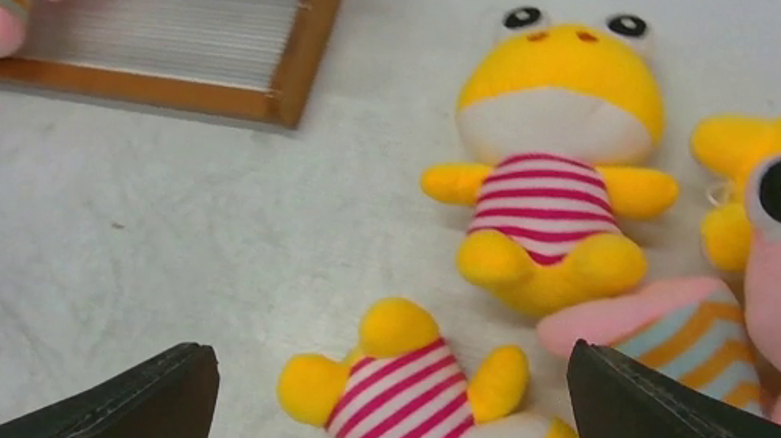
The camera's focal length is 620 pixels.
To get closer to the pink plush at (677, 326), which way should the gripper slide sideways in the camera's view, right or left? right
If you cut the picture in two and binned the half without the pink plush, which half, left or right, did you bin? left
